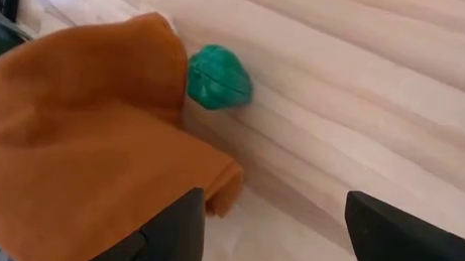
[request] Is the orange cloth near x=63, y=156 to your left, gripper-wise? Return a boolean.
[reply] True
[request] Estimate how much forward motion is left before the fingertips draw level with the orange cloth. (in centimeters) Number only.
[reply] 6.8
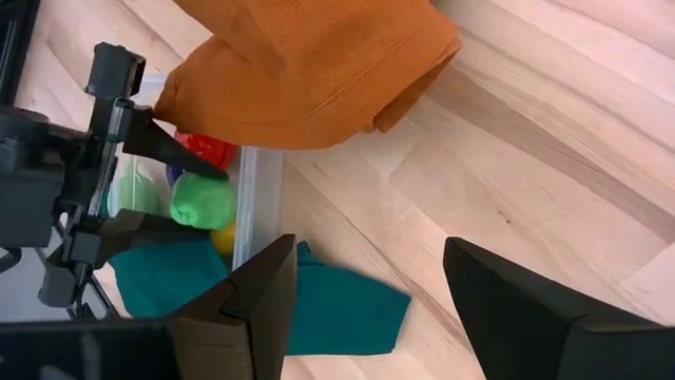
[request] Is the box near x=258, y=201 to your left, gripper-wise? Return a boolean.
[reply] True
[request] Estimate how much forward motion is left before the fingertips draw level with the box near x=258, y=201. (in centimeters) Number only.
[reply] 15.1
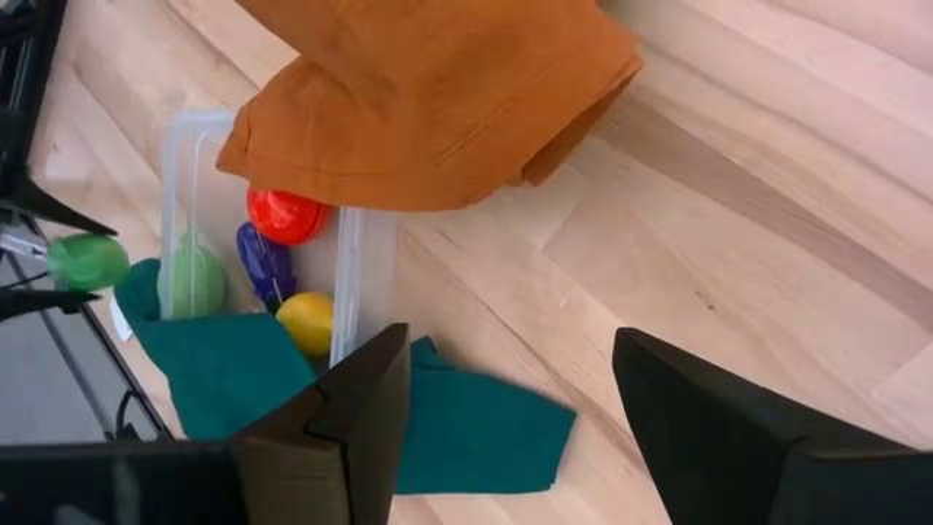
[request] Is the tupperware near x=191, y=146 to your left, gripper-wise? Return a boolean.
[reply] True
[request] Estimate how much forward motion is left before the fingertips draw level with the tupperware near x=191, y=146. (in centimeters) Number only.
[reply] 23.4
